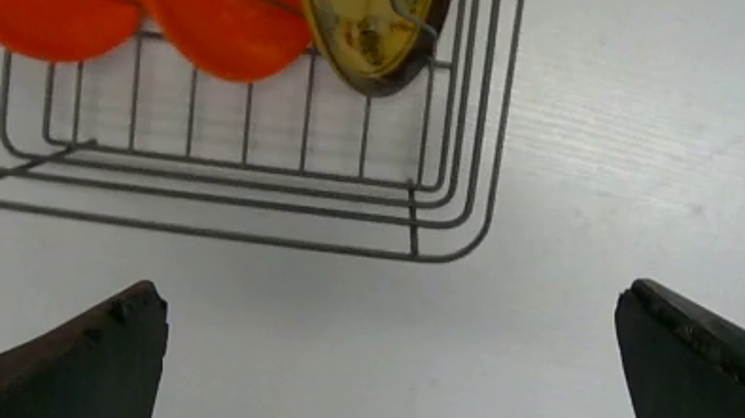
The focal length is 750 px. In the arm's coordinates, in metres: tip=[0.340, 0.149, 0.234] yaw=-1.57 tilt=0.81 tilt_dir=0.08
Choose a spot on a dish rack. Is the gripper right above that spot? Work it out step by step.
Dish rack: pixel (121, 139)
Going straight down, the gripper lands at: (433, 210)
Gap right in the picture: about -0.169 m
Gap up in the picture: about 0.039 m
Picture right, in the arm's axes = (cos(yaw), sin(yaw)) = (cos(-1.57), sin(-1.57)) = (0.001, -1.000)
Picture up, in the arm's axes = (-sin(yaw), cos(yaw)) = (1.000, 0.001)
Move = gap right * picture right + gap up * picture up = -0.169 * (0.001, -1.000) + 0.039 * (1.000, 0.001) = (0.039, 0.169) m
New position = tip + move = (0.340, 0.149) + (0.039, 0.169) = (0.379, 0.318) m
Distance to move = sqrt(0.039^2 + 0.169^2) = 0.173 m
Lined up (within 0.02 m)? 0.173 >= 0.02, so no
